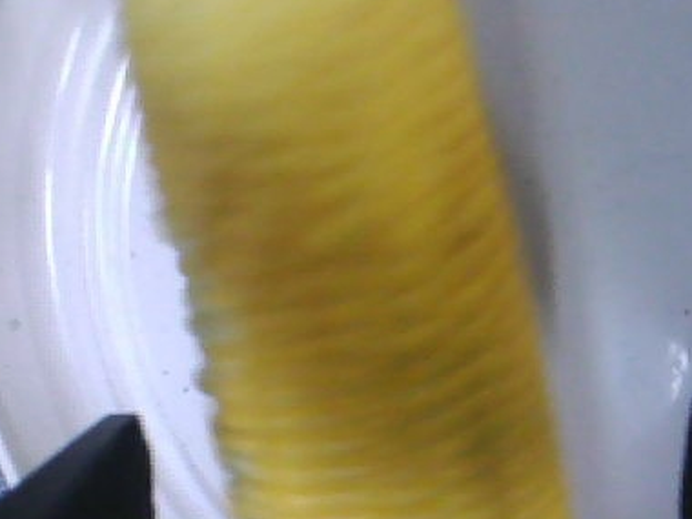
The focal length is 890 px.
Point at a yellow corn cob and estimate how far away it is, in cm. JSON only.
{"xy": [337, 210], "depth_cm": 10.6}
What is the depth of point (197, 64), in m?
0.105
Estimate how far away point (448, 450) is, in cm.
11.4
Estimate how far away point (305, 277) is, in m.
0.109
